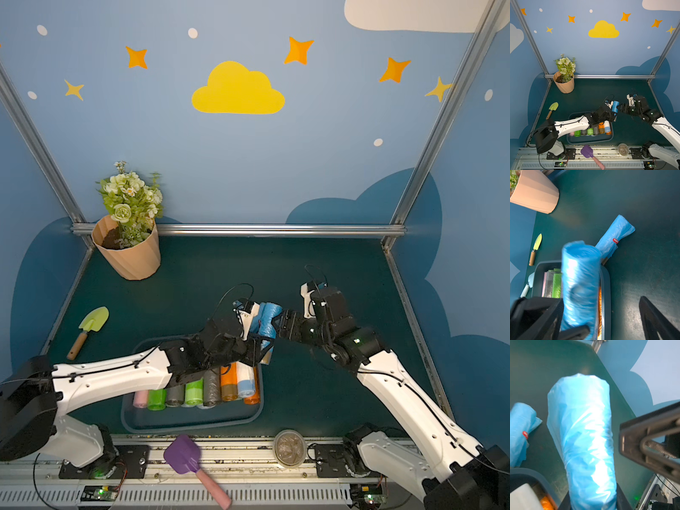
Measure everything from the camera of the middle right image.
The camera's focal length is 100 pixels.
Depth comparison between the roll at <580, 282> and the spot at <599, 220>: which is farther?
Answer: The spot at <599, 220>
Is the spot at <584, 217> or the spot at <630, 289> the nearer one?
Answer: The spot at <630, 289>
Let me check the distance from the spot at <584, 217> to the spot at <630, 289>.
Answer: 30.6 cm
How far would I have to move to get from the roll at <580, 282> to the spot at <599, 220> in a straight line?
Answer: 28.1 cm
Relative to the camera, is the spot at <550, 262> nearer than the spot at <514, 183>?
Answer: Yes
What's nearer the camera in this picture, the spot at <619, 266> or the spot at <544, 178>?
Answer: The spot at <619, 266>
